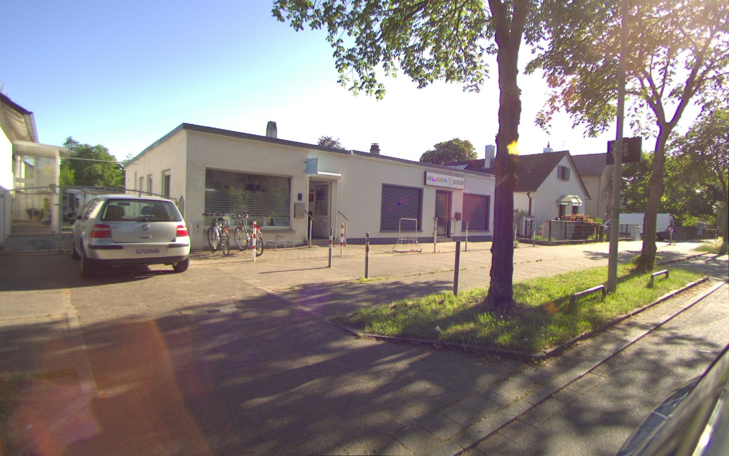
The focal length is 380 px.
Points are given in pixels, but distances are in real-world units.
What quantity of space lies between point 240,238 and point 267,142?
121 inches

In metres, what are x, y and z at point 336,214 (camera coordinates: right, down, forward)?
(-0.86, -0.33, 14.06)

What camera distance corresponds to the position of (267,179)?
18.0m

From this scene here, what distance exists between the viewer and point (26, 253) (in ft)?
28.3

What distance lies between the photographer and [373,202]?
15146 mm

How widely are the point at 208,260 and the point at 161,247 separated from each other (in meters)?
2.30

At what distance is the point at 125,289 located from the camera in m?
5.77

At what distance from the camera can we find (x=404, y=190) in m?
16.4

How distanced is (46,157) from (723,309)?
1949 centimetres

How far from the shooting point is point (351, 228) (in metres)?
14.5

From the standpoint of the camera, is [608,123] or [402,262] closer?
[402,262]

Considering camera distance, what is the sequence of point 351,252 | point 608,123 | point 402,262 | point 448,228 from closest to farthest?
point 402,262, point 351,252, point 608,123, point 448,228

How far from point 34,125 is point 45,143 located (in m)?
2.15

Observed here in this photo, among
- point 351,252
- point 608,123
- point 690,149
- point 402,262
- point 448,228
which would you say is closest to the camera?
point 402,262

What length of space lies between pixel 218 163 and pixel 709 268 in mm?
16406

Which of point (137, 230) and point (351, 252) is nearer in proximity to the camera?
point (137, 230)

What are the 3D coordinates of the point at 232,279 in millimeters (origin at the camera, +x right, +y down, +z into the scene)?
(-2356, 992, 6995)

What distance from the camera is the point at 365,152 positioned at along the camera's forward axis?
575 inches

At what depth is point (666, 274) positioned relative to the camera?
369 inches

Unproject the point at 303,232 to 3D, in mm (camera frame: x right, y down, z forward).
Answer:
(-1952, 294, 13172)

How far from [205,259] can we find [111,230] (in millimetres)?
2892

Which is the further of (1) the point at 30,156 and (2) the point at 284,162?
(1) the point at 30,156

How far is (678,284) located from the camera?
28.2 feet
